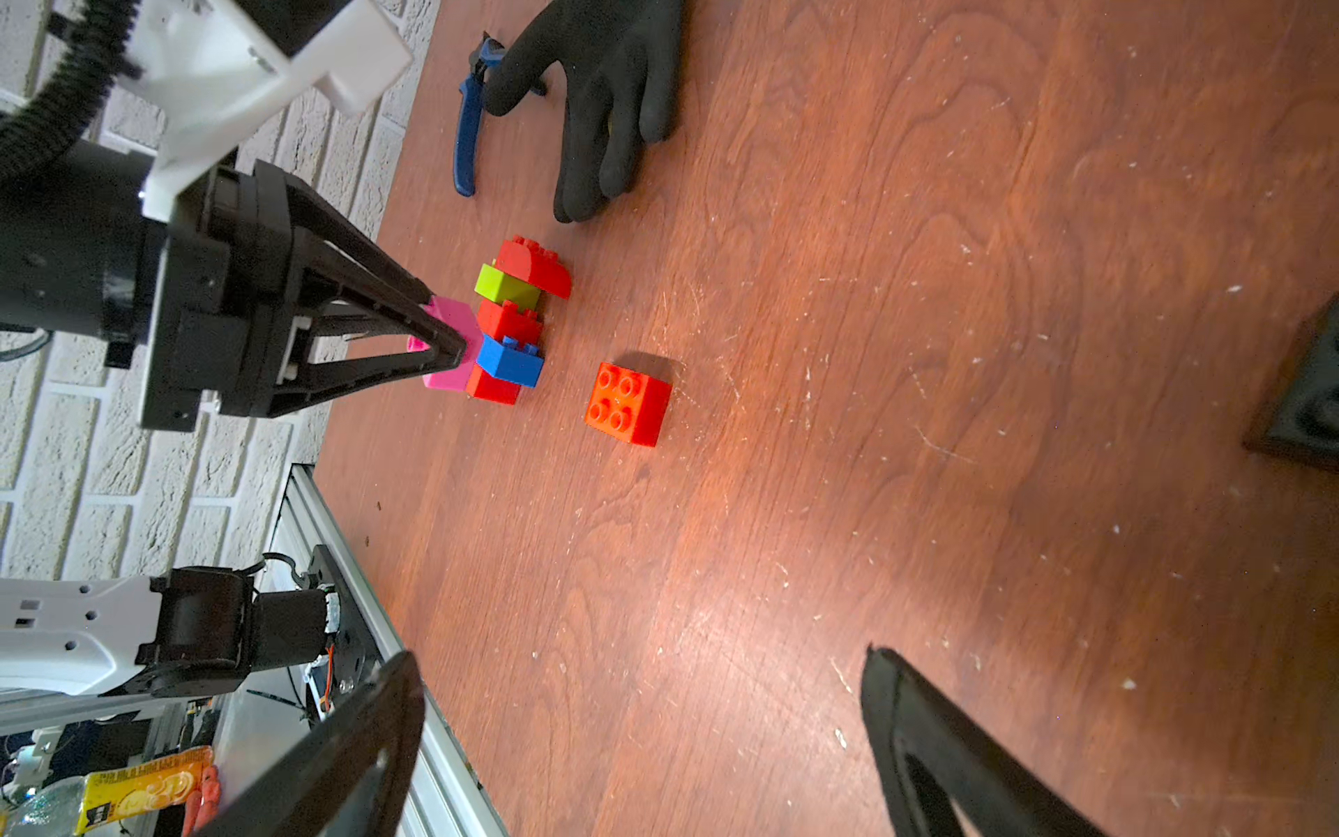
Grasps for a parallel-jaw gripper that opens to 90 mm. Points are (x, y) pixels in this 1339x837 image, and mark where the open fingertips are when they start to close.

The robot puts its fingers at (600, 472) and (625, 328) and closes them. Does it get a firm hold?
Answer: Yes

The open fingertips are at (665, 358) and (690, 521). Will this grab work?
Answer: No

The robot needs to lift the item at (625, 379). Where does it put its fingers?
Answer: [[587, 457], [688, 347]]

